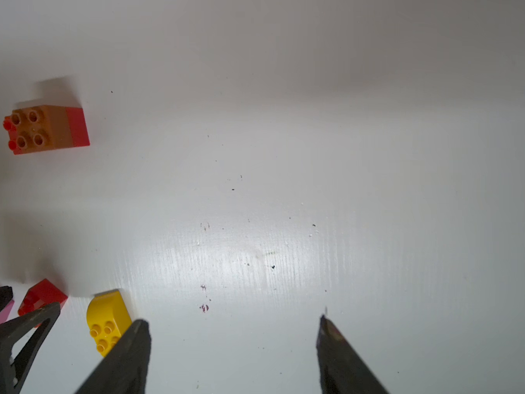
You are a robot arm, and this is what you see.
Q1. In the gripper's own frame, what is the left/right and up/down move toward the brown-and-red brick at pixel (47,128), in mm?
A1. left: 144 and up: 38

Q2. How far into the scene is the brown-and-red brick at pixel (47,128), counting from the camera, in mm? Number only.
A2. 203

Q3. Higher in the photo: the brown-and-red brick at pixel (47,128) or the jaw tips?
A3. the brown-and-red brick at pixel (47,128)

